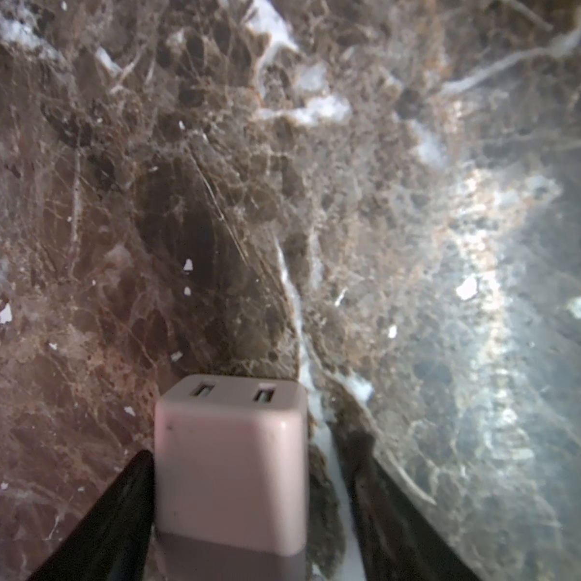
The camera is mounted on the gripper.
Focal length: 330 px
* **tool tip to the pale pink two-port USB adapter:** 19 mm
